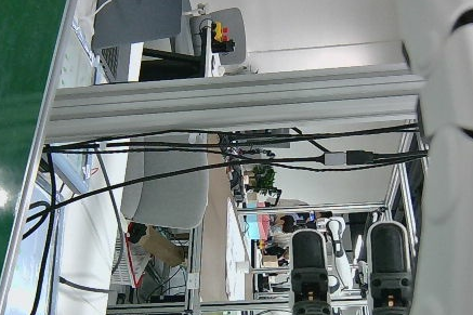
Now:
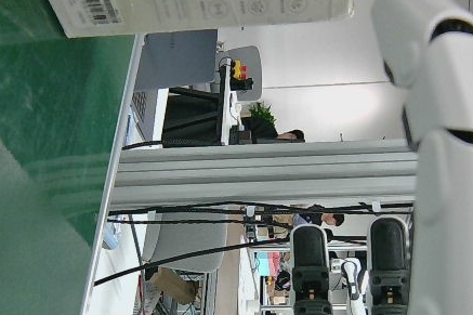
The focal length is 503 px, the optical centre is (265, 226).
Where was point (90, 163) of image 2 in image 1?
[25, 77]
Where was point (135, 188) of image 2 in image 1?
[87, 120]
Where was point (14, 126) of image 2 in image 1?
out of view
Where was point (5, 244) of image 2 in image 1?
out of view
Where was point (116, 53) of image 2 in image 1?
out of view
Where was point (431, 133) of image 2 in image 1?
on the gripper
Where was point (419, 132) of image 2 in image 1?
on the gripper
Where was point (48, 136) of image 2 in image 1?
out of view
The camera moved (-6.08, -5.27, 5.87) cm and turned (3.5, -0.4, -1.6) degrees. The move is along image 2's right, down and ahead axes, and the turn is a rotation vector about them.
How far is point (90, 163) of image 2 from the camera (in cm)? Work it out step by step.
Same point in image 1: (25, 77)
Lens distortion: small
With the camera's turn undone = (25, 77) rotated by (-3.5, 0.4, 1.6) degrees = (37, 104)
Shift in y = 104 − 163 = -59 px
Pixels from centre = 104 − 226 = -122 px
Depth = (focal length × move down − pixels from centre × move ahead) ÷ shift = (503 × (-5.27) − (-122) × 5.87) ÷ (-59) = (-2650.81 − (-716.14)) ÷ (-59) = -1934.67 ÷ (-59) = 32.8 cm
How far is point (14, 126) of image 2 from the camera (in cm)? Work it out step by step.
Same point in image 1: out of view, so can't triangulate
Estimated depth ≈ 22.6 cm
